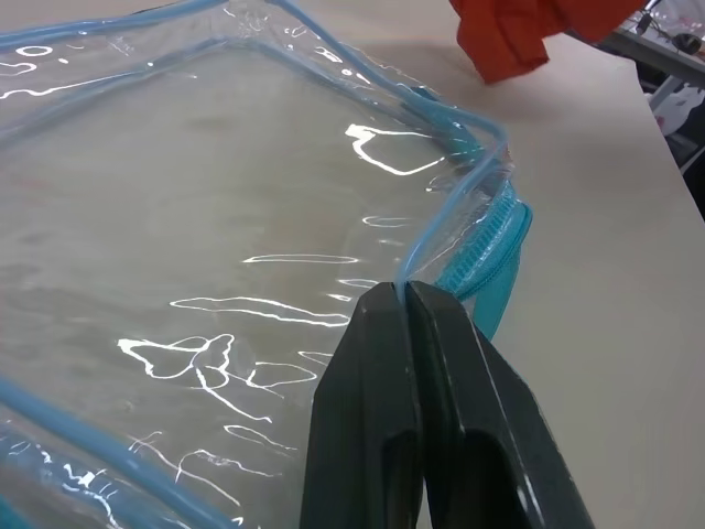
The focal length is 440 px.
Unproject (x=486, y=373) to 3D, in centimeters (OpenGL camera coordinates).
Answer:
(2.0, -1.6, -6.4)

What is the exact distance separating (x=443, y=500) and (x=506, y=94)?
34.6cm

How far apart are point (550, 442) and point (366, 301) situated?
3.7 cm

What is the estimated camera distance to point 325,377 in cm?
7.0

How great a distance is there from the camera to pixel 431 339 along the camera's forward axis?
7.0 centimetres

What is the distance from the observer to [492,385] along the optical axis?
2.48 inches

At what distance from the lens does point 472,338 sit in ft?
0.23

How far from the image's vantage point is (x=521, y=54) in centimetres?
31.2

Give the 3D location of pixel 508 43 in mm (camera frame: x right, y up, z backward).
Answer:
(112, 161, -309)

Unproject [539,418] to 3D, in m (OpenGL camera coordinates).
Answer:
(0.026, -0.021, -0.061)

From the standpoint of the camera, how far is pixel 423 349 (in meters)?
0.07

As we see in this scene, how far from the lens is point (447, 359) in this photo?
65mm

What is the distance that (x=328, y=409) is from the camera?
0.205 ft

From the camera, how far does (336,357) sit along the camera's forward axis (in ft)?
0.24
